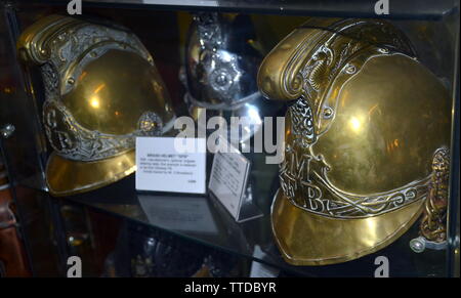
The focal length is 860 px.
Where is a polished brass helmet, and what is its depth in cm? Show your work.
Pixel: (352, 139)
Edge pixels: (346, 260), (359, 20)
Span in the image = √((359 - 346)² + (260 - 20)²) = 240 px
Real span ≈ 25.1 cm
Distance from the camera = focal length · real span / span in the image = 860 · 25.1 / 240 = 89.9 cm
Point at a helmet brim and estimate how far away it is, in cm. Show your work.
Pixel: (334, 232)
Edge pixels: (275, 237), (412, 224)
Span in the image = √((412 - 275)² + (237 - 224)²) = 138 px
Real span ≈ 14.8 cm
Distance from the camera = focal length · real span / span in the image = 860 · 14.8 / 138 = 92.2 cm
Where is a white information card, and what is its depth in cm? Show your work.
Pixel: (229, 179)
Edge pixels: (228, 144), (237, 220)
Span in the image = √((237 - 228)² + (220 - 144)²) = 77 px
Real span ≈ 9.2 cm
Distance from the camera = focal length · real span / span in the image = 860 · 9.2 / 77 = 102.8 cm
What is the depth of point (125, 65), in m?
1.12
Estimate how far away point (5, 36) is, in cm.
110.1
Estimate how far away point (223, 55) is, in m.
1.14
